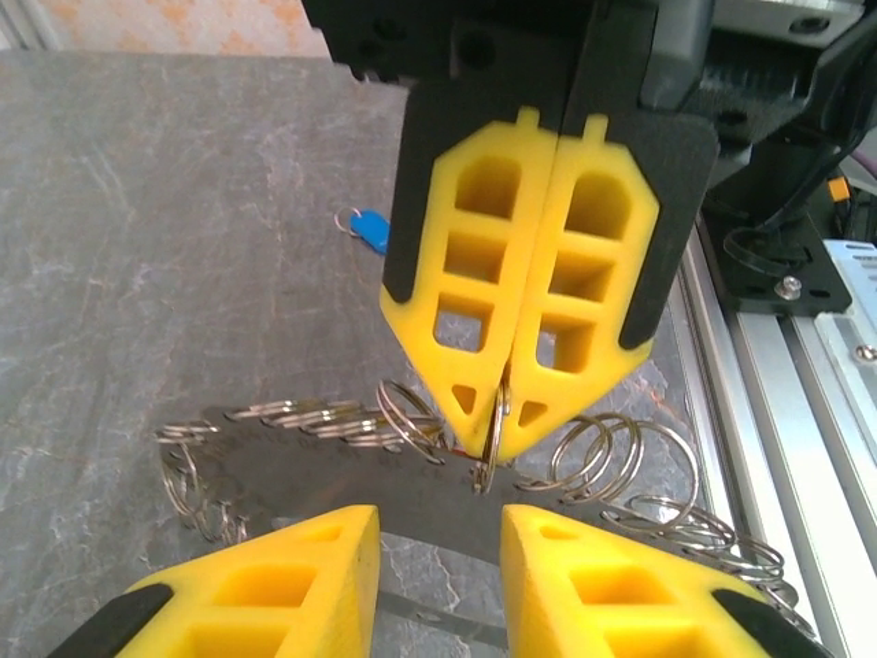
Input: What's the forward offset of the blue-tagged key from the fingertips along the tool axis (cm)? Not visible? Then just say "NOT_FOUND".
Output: 29.0
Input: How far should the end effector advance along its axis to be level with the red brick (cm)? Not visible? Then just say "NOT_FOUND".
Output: NOT_FOUND
